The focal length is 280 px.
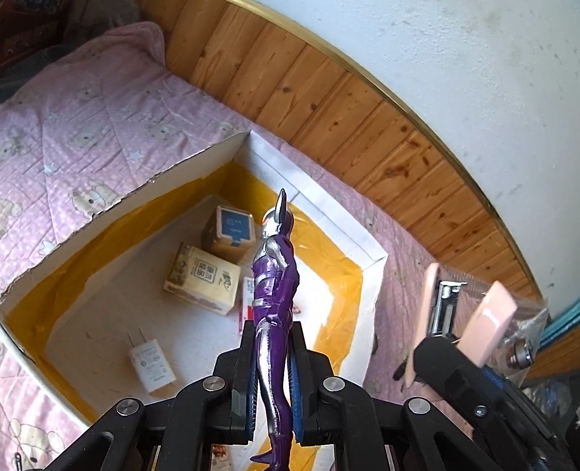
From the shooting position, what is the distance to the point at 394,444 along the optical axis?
0.060 metres

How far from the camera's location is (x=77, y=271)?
0.164m

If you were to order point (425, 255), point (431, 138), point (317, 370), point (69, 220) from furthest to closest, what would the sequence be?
1. point (425, 255)
2. point (431, 138)
3. point (69, 220)
4. point (317, 370)

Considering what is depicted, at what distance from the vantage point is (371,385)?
34.9cm

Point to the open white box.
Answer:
[165,178]

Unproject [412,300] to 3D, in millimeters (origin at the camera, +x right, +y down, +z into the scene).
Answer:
(256, 130, 533)

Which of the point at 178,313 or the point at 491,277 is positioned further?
the point at 491,277

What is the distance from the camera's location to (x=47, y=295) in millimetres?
137

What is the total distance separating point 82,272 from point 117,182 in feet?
0.566

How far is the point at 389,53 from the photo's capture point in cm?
43.0

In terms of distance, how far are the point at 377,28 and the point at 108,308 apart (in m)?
0.597

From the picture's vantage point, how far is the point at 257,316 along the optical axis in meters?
0.099

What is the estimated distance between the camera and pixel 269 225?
123 millimetres

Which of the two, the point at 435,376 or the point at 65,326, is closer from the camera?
the point at 435,376

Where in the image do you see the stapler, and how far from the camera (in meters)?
[496,324], 0.085 meters

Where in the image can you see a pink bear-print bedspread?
[1, 192]

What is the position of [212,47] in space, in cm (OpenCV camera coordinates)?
(-15.0, -39.2, 47.1)

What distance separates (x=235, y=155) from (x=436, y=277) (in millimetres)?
278

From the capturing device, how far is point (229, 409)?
0.224 feet

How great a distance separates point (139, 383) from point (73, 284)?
0.107 m

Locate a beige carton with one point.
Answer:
[203, 278]

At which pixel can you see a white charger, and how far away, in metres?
(150, 359), 0.201 metres
